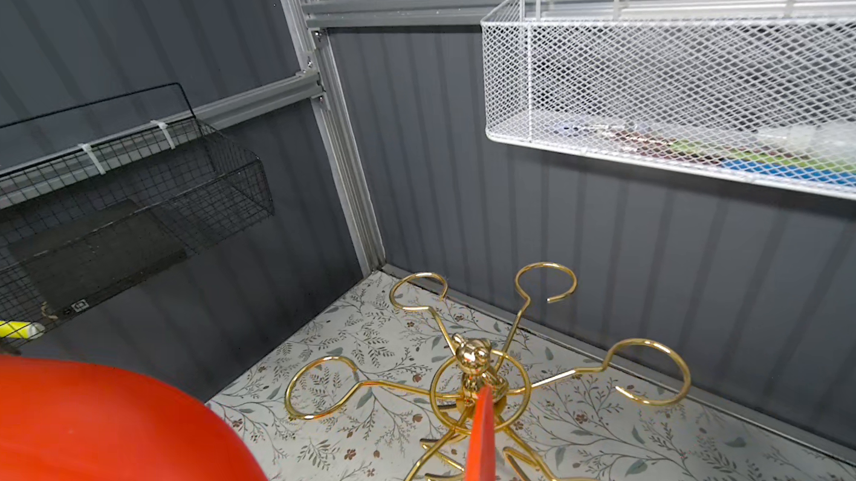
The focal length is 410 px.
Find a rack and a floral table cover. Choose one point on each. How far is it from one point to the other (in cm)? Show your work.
Rack: at (31, 241), depth ≈ 49.9 cm
Floral table cover: at (688, 460), depth ≈ 51.6 cm
Difference across the image ≈ 85.6 cm
Depth difference = 51.6 − 49.9 = 1.7 cm
Distance = √(difference across the image² + depth difference²) = √(85.6² + 1.7²) = 85.6 cm
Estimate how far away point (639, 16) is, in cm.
39.2
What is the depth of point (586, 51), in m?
0.371
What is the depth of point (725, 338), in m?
0.552
